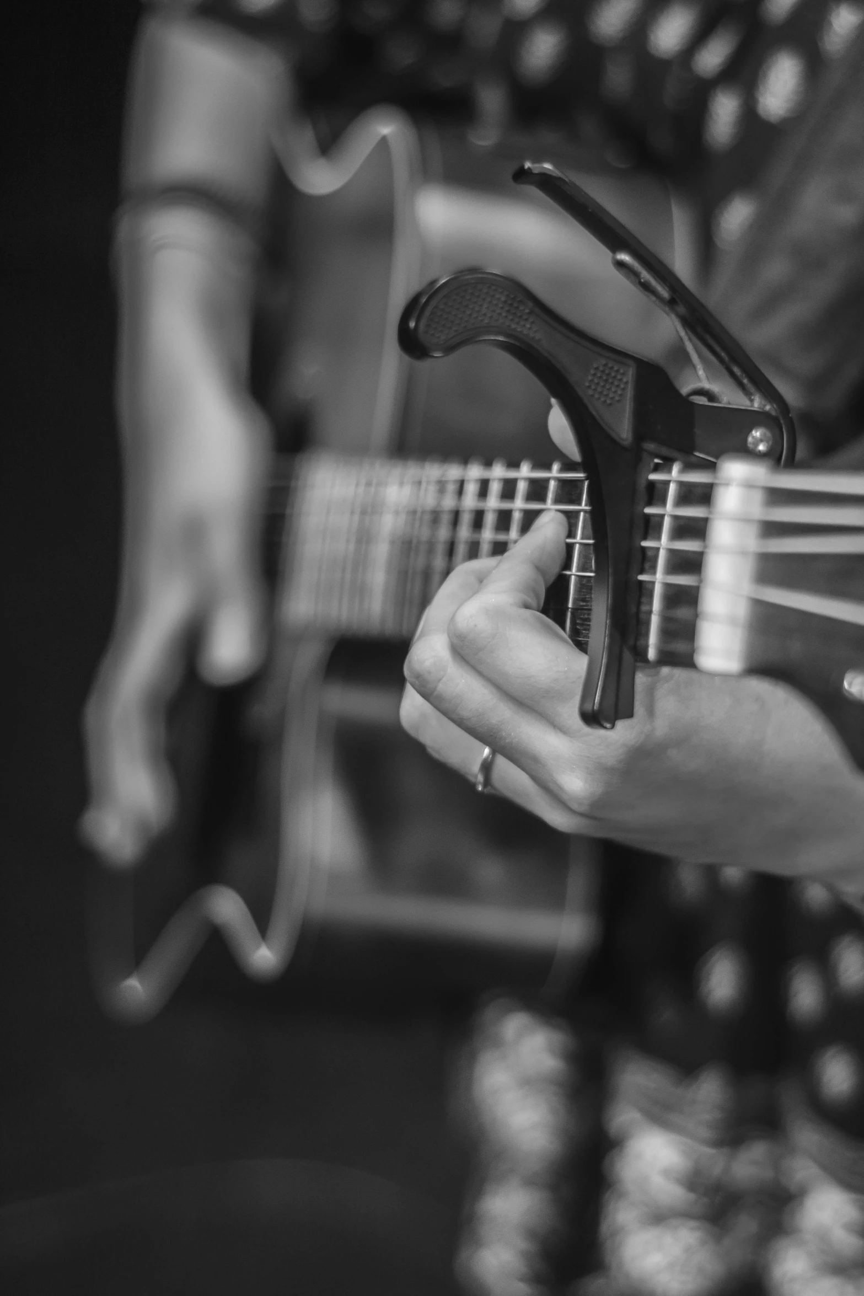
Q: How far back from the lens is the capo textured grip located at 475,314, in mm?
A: Approximately 381 mm.
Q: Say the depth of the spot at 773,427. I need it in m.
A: Approximately 0.402 m.
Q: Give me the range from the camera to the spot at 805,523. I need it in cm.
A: Approximately 41.1 cm.
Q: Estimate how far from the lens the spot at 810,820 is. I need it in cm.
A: Approximately 44.2 cm.
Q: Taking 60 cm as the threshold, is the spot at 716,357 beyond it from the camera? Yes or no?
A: No.
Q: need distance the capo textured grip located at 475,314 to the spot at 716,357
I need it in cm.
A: Approximately 6.4 cm.
